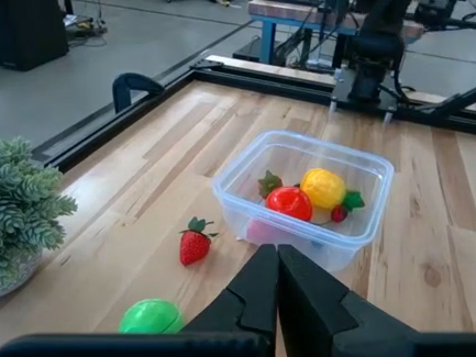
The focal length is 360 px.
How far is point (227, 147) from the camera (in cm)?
56.5
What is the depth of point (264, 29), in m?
1.756
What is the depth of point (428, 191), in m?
0.510
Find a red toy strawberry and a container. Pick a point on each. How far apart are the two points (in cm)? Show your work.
Red toy strawberry: at (194, 242), depth ≈ 36.2 cm
Container: at (305, 205), depth ≈ 39.2 cm
Difference in the image plane ≈ 12.3 cm
Depth difference = 39.2 - 36.2 = 3.0 cm
Straight-line distance = sqrt(difference in the image plane^2 + depth difference^2) = sqrt(12.3^2 + 3.0^2) = 12.7 cm
